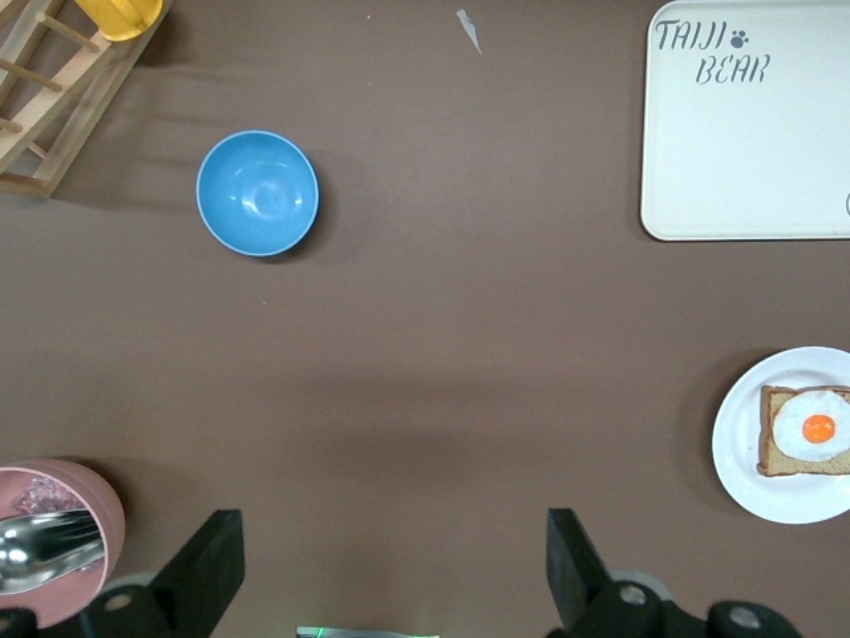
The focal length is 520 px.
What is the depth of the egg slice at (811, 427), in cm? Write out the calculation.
Actual span ≈ 8.6 cm
Opposite edges: (811, 391), (811, 460)
Span in the image = 460 − 391 = 69 px
Depth = focal length × actual span / span in the image = 520 × 8.6 / 69 = 64.8 cm
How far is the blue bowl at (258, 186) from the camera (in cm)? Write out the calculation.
Actual span ≈ 13.6 cm
Opposite edges: (257, 130), (257, 255)
Span in the image = 255 − 130 = 125 px
Depth = focal length × actual span / span in the image = 520 × 13.6 / 125 = 56.6 cm
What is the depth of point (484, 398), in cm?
64.4
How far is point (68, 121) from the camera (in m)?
0.588
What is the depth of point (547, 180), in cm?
60.8
